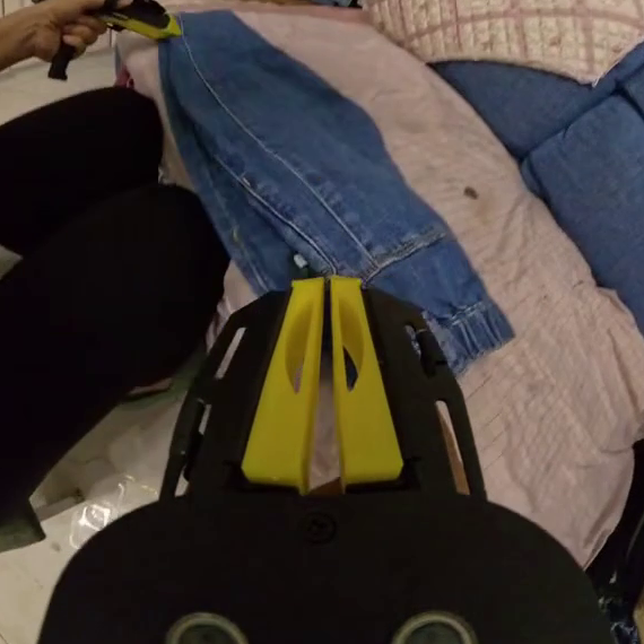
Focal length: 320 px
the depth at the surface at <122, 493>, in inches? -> 36
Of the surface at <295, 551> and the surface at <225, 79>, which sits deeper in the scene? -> surface at <225, 79>
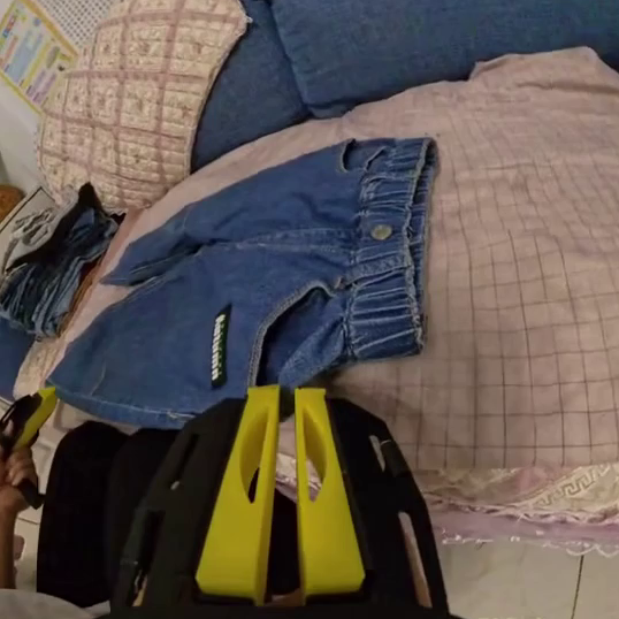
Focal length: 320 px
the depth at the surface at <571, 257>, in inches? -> 12
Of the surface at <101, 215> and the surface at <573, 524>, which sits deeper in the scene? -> surface at <101, 215>
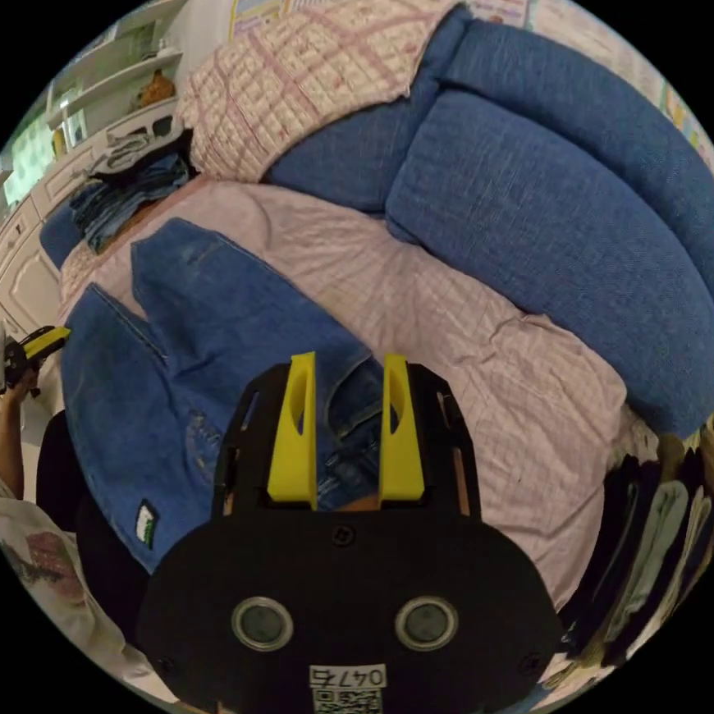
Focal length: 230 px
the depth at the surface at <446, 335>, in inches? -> 19
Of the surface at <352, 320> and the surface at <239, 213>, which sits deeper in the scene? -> surface at <239, 213>
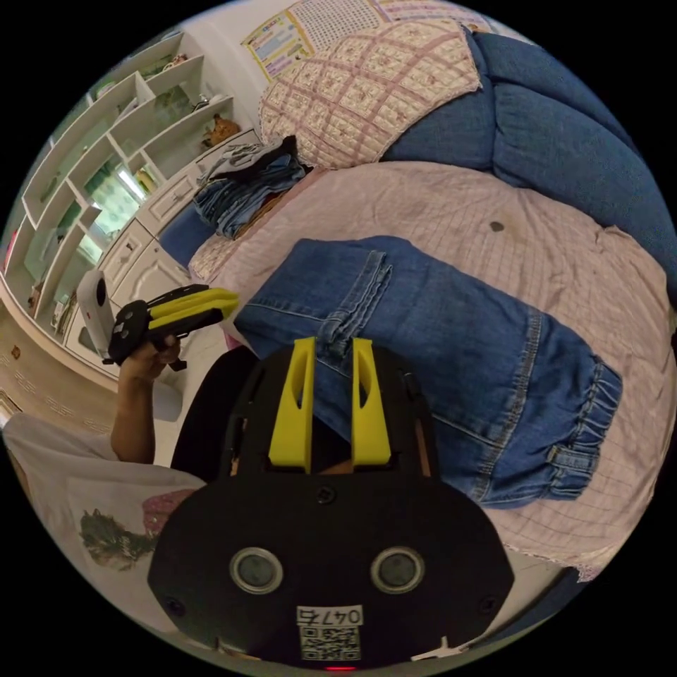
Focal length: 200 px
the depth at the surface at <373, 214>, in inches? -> 23
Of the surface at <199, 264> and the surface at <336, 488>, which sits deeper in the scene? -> surface at <199, 264>
